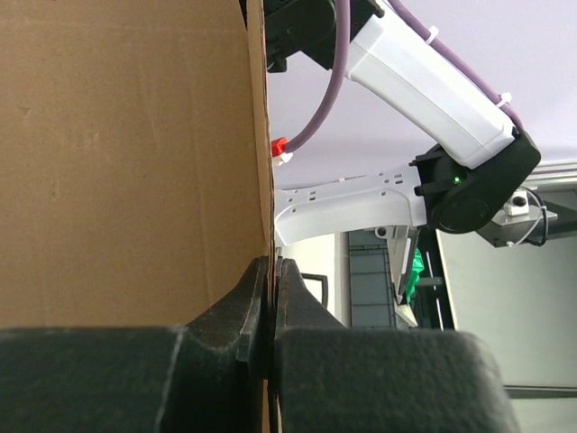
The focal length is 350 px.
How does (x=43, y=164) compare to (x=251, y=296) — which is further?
(x=43, y=164)

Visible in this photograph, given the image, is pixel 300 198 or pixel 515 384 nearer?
pixel 300 198

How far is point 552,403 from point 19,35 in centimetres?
266.0

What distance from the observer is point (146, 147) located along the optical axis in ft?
0.48

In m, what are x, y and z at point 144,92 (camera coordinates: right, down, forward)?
(-0.061, -0.053, 0.146)

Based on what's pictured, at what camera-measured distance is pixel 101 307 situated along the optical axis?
146 mm

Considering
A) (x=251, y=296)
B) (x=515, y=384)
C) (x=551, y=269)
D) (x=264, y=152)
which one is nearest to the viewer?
(x=251, y=296)

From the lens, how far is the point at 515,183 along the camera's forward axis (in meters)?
0.34

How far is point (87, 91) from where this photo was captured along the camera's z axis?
14.4 cm

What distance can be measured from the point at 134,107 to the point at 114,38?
0.03 metres

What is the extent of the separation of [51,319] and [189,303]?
57mm

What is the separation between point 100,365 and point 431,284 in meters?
2.72

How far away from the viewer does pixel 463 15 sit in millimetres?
528

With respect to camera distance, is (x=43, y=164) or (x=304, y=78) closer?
(x=43, y=164)

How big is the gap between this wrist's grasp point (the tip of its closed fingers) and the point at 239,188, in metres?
0.04

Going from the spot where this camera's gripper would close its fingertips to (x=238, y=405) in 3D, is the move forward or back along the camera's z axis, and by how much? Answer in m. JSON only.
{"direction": "back", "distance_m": 0.088}

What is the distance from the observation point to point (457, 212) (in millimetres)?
379

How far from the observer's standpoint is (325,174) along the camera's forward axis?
82.8 cm

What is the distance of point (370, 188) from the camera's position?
16.45 inches

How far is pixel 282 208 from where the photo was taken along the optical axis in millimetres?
452

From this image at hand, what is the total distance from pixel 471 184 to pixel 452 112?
80 mm

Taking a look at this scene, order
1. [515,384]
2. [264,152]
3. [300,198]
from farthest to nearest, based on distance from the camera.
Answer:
1. [515,384]
2. [300,198]
3. [264,152]

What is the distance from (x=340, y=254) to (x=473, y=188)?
2084 mm

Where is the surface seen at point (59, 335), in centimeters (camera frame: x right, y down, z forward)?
(-2.2, 1.1, 3.4)

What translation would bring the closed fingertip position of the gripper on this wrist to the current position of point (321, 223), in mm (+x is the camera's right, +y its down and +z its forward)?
(44, -16, 294)

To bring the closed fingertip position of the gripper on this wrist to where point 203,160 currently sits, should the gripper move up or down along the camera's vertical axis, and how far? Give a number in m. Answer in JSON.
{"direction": "up", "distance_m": 0.044}

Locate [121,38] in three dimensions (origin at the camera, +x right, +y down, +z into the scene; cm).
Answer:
(-7.1, -7.6, 14.5)
